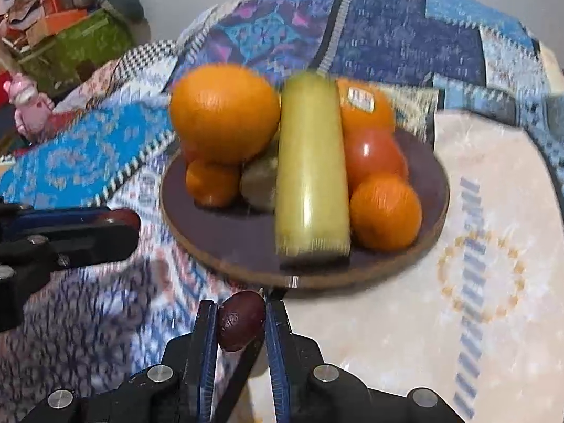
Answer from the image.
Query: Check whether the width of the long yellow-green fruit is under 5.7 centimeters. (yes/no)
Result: Yes
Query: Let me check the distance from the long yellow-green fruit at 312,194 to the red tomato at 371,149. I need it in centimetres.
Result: ~5.2 centimeters
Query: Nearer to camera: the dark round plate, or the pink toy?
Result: The dark round plate
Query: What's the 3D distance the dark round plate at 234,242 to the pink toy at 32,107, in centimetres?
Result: ~93.0 centimeters
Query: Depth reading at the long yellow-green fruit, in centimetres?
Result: ~14.6 centimeters
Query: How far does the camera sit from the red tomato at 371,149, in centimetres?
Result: ~16.4 centimeters
